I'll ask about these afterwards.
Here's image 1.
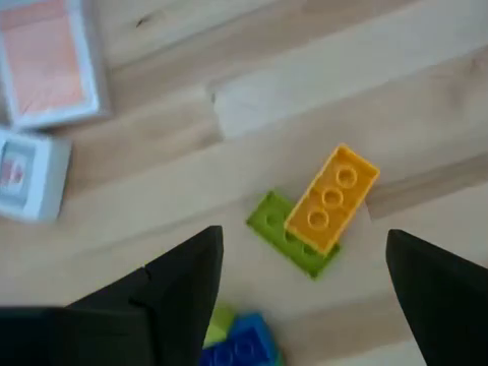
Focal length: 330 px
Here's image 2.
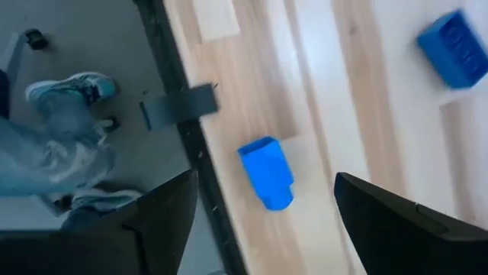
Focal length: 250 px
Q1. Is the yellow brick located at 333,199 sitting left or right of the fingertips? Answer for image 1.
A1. Right, judging by the image.

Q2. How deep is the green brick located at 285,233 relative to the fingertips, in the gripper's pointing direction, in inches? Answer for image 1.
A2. Estimated 4.1 inches.

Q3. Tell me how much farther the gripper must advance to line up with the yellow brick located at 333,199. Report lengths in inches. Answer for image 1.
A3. Approximately 3.7 inches.

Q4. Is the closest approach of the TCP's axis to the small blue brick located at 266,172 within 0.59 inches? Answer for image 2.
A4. no

